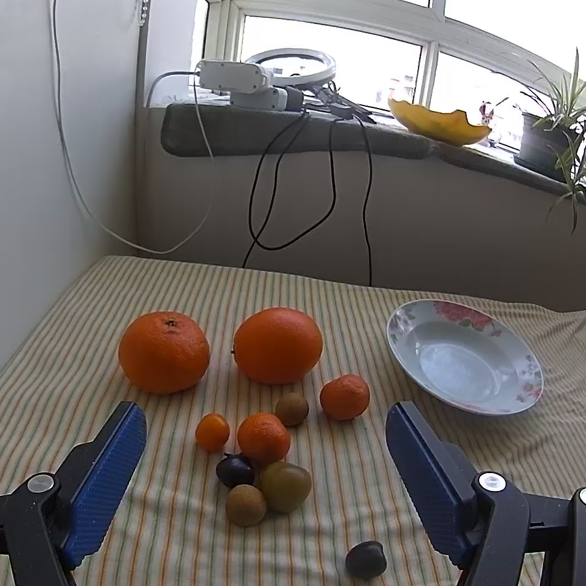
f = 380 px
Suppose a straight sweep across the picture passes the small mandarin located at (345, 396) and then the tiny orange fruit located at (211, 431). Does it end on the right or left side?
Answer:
left
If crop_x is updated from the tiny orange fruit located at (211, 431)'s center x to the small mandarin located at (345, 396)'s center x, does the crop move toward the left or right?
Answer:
right
